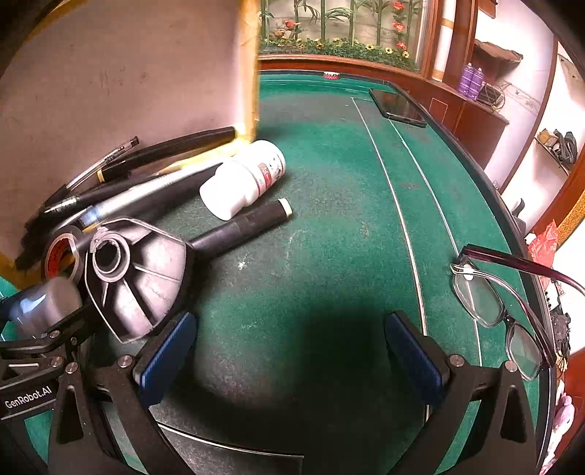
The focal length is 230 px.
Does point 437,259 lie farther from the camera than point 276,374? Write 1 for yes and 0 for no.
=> 1
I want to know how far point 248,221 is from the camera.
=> 14.0 cm
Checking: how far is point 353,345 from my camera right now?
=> 10.8 cm
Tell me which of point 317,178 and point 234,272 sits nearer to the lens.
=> point 234,272
